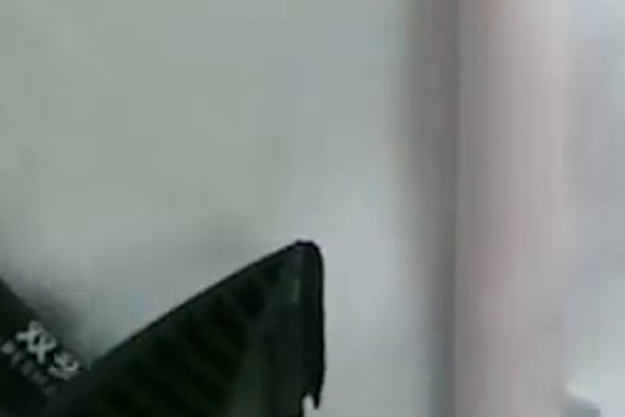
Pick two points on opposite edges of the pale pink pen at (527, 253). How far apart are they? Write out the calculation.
Actual size ≈ 1.4 cm
Edge pixels: (458, 252), (568, 254)
Size in the image = sqrt((568 - 458)^2 + (254 - 252)^2) = 110 px
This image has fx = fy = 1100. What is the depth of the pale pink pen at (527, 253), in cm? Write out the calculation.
Depth = focal length * actual size / size in the image = 1100 * 1.4 / 110 = 14.0 cm
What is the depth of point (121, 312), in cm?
13.4
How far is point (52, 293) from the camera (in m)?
0.134
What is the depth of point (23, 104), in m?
0.130
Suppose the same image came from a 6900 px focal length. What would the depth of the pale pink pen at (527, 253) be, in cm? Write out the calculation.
Depth = focal length * actual size / size in the image = 6900 * 1.4 / 110 = 87.8 cm
